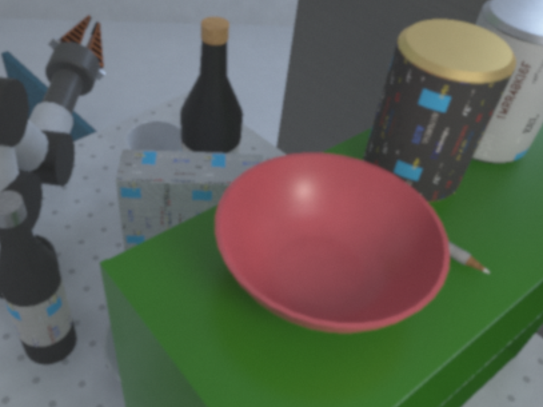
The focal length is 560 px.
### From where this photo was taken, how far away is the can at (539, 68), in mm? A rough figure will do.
396 millimetres.

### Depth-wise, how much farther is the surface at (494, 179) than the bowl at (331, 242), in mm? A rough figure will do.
71 millimetres.

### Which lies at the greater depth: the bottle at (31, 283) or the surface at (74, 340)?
The surface at (74, 340).

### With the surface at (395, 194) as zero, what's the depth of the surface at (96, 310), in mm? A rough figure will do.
298 millimetres.

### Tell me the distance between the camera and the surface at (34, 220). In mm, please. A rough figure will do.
612 millimetres.

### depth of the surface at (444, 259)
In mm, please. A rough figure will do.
324 millimetres.

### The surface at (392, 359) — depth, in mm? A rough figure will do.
324 millimetres.

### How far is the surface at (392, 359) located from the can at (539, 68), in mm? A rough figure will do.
226 millimetres.

